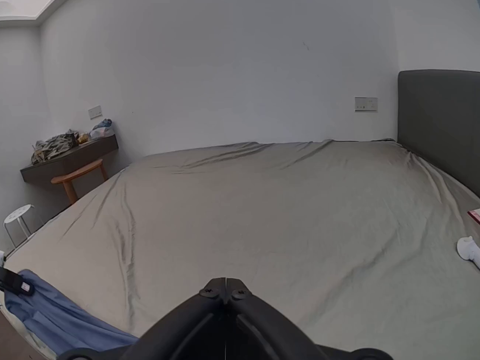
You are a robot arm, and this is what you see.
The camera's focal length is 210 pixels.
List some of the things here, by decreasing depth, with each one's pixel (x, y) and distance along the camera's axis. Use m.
- plastic bag: [99, 132]; 1.559 m
- wooden chair: [66, 180]; 1.155 m

